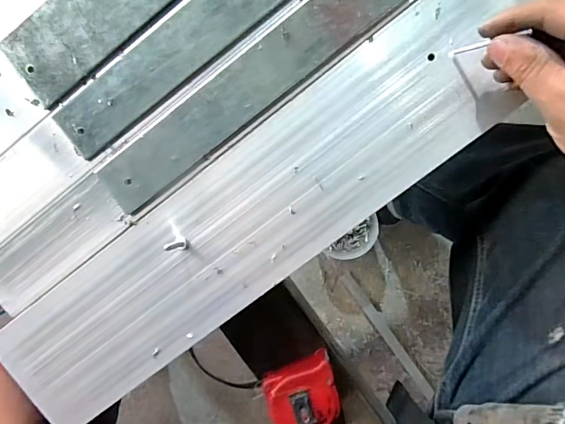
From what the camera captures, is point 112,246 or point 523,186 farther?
point 523,186

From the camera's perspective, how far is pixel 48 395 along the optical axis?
1.060 feet

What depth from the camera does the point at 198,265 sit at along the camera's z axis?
31.7 cm

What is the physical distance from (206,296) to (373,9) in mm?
236

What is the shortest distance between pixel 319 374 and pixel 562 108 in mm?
293

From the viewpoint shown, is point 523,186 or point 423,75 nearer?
point 423,75

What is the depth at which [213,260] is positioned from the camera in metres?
0.316

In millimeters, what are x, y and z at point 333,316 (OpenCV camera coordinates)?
(99, 213, 901)

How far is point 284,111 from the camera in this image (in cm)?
30.1

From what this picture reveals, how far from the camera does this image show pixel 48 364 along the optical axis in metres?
0.319

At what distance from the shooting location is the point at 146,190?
302 millimetres

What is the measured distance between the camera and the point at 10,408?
1.254ft

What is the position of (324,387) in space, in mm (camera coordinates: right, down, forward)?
(37, 162, 410)

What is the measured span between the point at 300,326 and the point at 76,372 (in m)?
0.212

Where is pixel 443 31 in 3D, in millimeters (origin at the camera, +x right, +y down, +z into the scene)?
(108, -124, 296)

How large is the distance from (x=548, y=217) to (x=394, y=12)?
0.210m

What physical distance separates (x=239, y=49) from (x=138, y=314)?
0.212 meters

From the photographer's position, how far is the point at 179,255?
1.032 ft

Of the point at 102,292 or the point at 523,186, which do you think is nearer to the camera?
the point at 102,292

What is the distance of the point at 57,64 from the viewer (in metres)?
0.286

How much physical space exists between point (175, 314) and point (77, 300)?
2.95 inches
